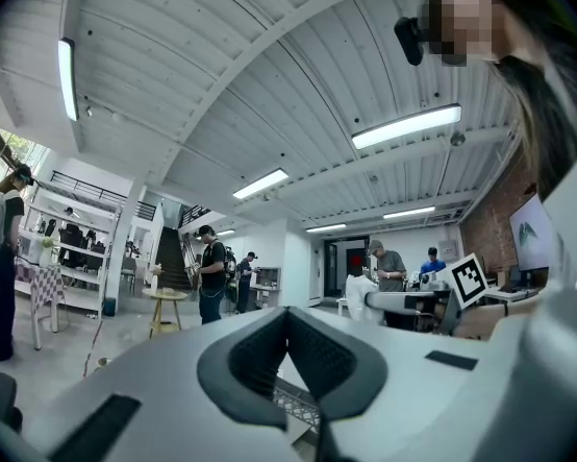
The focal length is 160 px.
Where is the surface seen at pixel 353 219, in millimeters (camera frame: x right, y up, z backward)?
(1763, 310, -4083)

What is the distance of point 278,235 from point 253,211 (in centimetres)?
98.7

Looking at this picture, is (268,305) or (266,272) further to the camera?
(266,272)

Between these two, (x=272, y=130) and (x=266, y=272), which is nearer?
(x=272, y=130)

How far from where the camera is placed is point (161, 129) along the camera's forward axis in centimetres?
163.7

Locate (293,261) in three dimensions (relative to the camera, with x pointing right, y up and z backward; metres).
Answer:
(0.135, -0.870, -4.462)

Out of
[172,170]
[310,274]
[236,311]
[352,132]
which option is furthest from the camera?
[310,274]

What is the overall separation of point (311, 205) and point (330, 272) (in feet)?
8.74

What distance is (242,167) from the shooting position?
258.3 cm

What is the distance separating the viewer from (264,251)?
4643 mm

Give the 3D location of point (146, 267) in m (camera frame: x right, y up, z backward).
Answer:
(-4.441, -1.151, -3.849)

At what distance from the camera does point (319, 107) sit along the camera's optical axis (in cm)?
150.5

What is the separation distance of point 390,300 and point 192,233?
640.5cm

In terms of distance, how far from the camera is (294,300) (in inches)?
168.71

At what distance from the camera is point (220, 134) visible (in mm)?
1873

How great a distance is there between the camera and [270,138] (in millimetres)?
1979

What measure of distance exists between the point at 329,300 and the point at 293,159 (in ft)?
16.02

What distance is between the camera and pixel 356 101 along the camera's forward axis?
1364 millimetres

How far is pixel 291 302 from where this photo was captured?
417.4 centimetres

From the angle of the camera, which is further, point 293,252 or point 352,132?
point 293,252

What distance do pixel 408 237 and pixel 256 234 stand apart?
494.4 cm

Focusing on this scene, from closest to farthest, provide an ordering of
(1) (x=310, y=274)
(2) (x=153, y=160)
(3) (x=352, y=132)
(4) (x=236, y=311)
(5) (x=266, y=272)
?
(3) (x=352, y=132) < (2) (x=153, y=160) < (4) (x=236, y=311) < (5) (x=266, y=272) < (1) (x=310, y=274)

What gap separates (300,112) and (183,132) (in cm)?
148.6
